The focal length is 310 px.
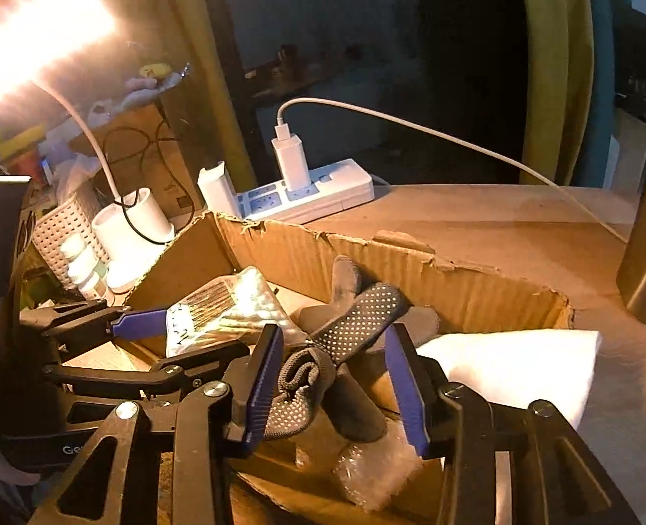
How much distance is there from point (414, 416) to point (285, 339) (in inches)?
3.60

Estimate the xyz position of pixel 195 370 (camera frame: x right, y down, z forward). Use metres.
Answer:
(-0.060, 0.051, 0.131)

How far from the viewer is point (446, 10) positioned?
0.465m

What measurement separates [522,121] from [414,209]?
1.859 feet

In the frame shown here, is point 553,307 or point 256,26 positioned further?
point 256,26

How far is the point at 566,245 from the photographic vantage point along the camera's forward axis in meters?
0.220

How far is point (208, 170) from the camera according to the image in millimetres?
291

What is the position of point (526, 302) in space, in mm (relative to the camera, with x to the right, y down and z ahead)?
(103, 21, 131)

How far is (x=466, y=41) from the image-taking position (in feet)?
1.653

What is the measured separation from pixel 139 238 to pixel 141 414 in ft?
1.037

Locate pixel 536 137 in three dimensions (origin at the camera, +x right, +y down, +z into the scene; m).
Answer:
(0.513, -0.296, 0.563)

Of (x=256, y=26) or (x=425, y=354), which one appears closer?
(x=425, y=354)

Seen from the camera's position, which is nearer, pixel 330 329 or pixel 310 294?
pixel 330 329

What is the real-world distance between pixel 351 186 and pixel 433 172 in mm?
486

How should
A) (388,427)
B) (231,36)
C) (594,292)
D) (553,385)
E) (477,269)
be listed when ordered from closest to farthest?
(553,385)
(388,427)
(477,269)
(594,292)
(231,36)

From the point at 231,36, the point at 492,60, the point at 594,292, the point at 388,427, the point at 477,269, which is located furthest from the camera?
the point at 492,60

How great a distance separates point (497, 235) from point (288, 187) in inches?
8.80

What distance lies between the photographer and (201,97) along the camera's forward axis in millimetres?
383

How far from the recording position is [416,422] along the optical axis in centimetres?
7.6

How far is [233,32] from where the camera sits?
463mm

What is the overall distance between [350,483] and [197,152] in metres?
0.436

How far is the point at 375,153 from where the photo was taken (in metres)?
0.675

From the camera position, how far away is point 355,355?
18.2 cm
